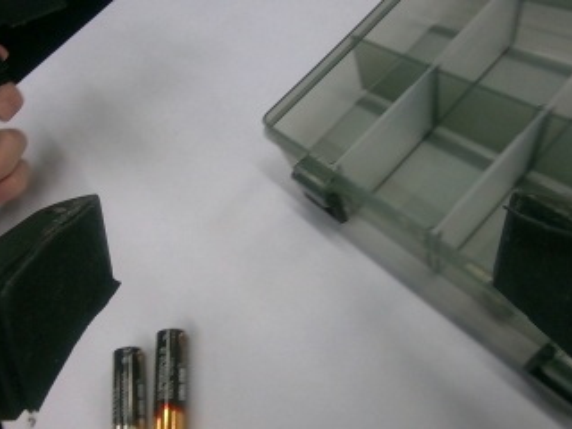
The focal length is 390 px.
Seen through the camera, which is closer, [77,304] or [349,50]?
[77,304]

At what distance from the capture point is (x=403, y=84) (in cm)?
19.3

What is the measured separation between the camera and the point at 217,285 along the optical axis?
0.201 metres

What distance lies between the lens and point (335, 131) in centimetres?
22.0

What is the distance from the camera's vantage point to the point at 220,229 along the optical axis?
0.711 feet

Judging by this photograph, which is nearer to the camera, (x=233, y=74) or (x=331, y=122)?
(x=331, y=122)

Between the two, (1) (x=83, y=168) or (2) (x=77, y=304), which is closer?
(2) (x=77, y=304)

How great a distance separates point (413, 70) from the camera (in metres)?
0.179

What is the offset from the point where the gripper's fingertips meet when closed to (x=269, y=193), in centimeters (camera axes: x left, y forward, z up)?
(1.5, 10.4, 1.8)

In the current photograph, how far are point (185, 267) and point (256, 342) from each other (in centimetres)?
6.1

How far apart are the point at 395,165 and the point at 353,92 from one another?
0.052 meters

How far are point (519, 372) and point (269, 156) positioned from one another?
6.22 inches

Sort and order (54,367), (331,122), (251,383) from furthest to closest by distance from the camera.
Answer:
(331,122) → (251,383) → (54,367)

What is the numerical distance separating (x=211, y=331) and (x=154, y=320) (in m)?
0.036

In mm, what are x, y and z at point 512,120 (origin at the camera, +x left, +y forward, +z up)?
(-91, 159, 38)

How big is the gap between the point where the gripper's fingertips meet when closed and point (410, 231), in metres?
0.052

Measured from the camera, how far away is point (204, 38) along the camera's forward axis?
307 mm

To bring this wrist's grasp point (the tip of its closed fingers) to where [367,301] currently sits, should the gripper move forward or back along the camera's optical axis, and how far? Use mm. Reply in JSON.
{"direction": "forward", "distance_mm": 60}

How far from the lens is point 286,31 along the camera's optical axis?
10.98 inches

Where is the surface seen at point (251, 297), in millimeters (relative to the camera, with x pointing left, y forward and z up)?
(17, 192, -41)

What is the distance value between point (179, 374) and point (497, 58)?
22.5 cm

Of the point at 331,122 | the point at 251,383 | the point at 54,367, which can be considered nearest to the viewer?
the point at 54,367

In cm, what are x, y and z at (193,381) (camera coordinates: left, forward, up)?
(4.4, 18.2, -7.9)

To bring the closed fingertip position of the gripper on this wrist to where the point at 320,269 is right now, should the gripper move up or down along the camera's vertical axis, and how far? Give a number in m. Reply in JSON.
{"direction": "down", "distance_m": 0.020}

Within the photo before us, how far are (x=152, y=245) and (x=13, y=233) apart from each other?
0.526 feet

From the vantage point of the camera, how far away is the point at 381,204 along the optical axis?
0.483 feet

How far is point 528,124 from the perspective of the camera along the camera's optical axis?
0.506 ft
